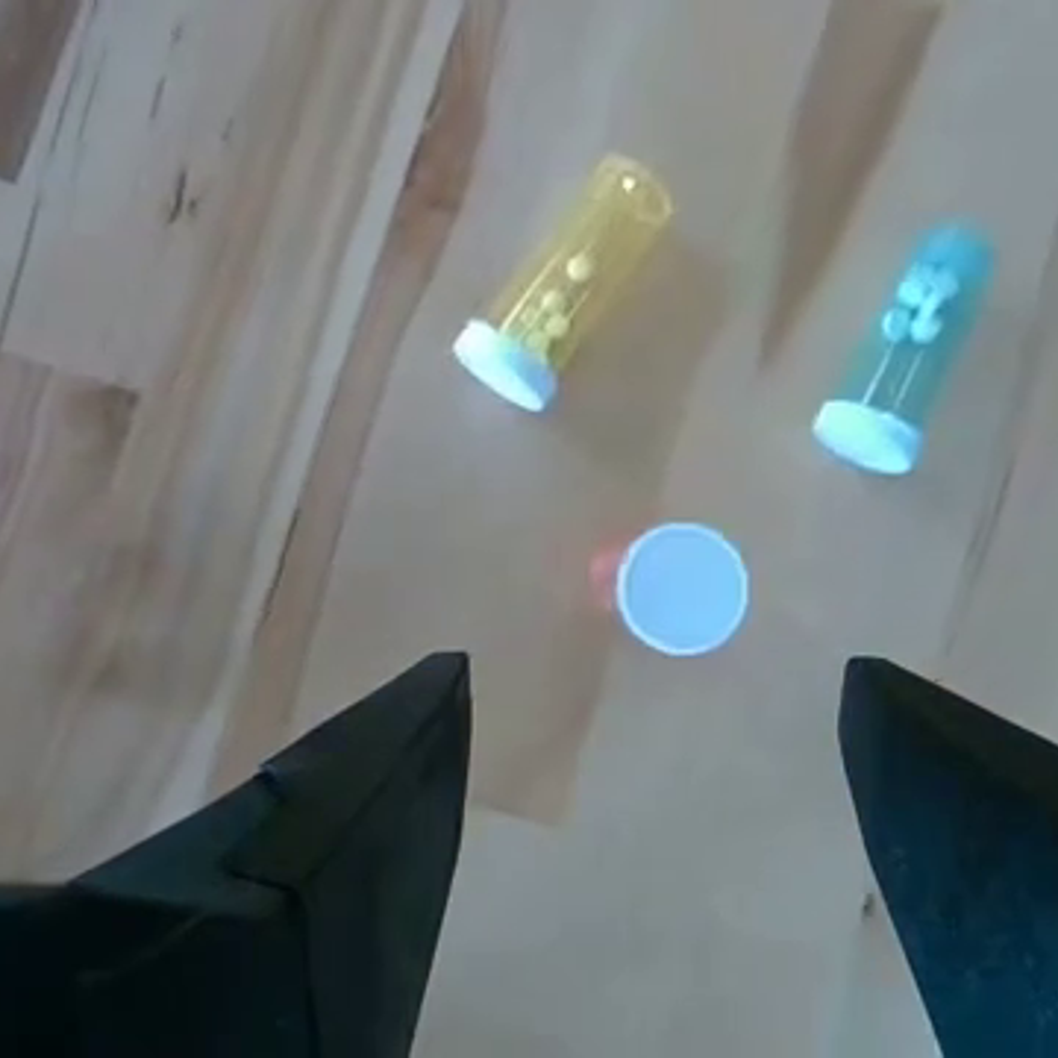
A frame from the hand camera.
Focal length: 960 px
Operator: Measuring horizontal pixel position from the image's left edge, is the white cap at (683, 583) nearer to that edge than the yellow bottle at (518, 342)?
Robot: no
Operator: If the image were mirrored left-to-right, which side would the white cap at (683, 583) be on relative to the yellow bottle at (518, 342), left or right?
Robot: left
